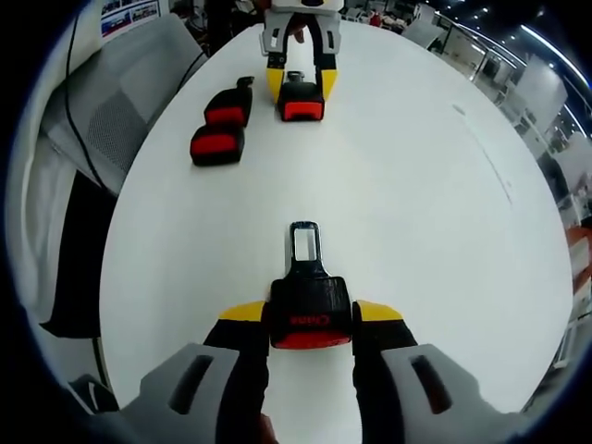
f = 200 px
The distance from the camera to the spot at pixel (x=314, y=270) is 0.130 m.
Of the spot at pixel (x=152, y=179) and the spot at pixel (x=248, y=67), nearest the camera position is the spot at pixel (x=152, y=179).
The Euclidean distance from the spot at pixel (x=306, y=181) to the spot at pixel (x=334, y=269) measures 0.081 m.
